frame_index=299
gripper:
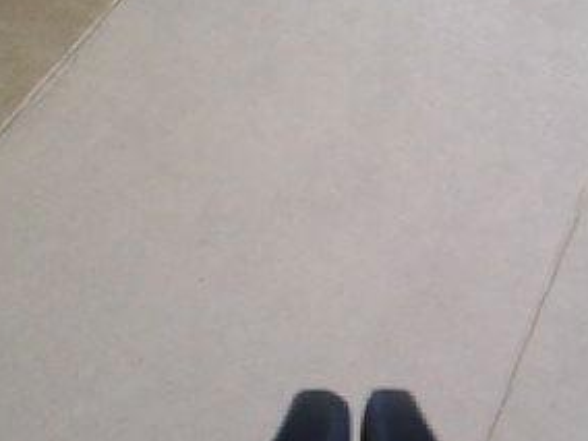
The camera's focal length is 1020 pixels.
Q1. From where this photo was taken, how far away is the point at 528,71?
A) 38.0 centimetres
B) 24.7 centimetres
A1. A

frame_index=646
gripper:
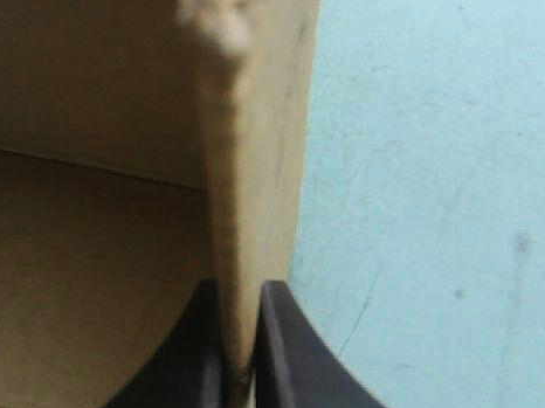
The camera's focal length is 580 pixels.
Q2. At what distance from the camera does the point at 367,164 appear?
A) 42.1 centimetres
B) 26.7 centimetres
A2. B

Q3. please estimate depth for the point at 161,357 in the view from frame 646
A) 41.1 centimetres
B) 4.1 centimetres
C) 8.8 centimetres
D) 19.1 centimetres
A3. C

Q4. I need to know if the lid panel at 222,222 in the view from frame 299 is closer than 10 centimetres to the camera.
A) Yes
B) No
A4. B

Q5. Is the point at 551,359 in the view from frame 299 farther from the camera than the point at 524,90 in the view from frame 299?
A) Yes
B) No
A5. B

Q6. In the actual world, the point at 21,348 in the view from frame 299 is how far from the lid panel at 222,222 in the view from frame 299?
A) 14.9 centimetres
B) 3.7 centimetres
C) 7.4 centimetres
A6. C

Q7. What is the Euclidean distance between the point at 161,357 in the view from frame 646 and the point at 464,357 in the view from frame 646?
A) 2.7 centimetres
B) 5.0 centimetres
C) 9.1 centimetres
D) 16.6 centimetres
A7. D

